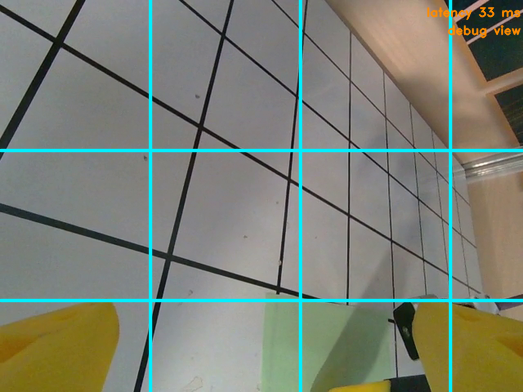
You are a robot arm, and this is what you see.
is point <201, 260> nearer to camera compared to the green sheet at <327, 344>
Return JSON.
{"value": true}
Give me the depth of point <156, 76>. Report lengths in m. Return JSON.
{"value_m": 0.226}
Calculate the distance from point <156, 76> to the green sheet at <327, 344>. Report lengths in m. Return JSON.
{"value_m": 0.262}
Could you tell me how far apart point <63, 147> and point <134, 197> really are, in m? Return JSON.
{"value_m": 0.046}
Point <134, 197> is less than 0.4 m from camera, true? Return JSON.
{"value": true}
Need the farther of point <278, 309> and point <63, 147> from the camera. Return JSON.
{"value": "point <278, 309>"}
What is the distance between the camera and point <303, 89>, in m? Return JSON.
{"value_m": 0.355}
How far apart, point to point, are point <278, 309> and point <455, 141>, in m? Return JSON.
{"value_m": 0.681}
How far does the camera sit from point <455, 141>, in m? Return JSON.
{"value_m": 0.735}
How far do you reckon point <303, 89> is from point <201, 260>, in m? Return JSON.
{"value_m": 0.229}
